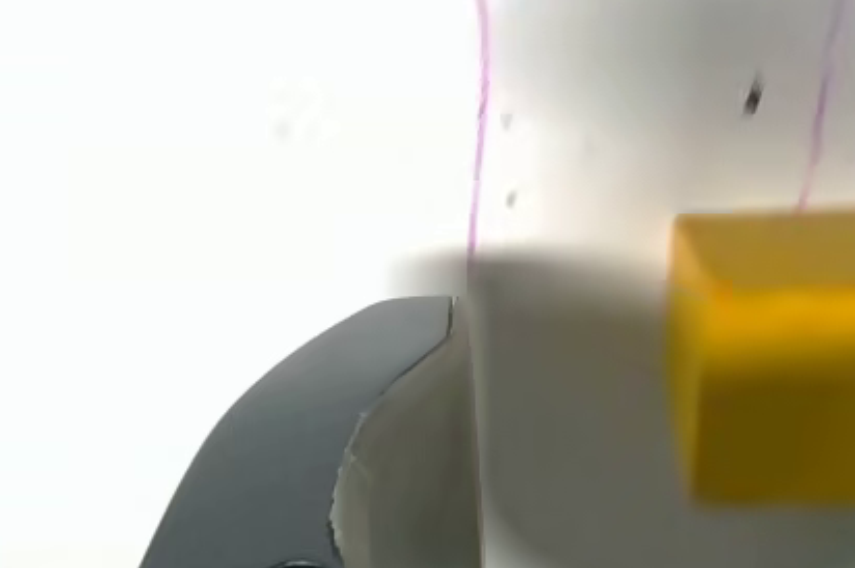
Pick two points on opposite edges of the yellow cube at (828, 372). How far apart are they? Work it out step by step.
Actual size ≈ 5.3 cm
Edge pixels: (828, 212), (828, 504)
Size in the image = 504 − 212 = 292 px
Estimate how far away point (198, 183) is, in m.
0.163
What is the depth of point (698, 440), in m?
0.136
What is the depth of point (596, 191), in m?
0.156
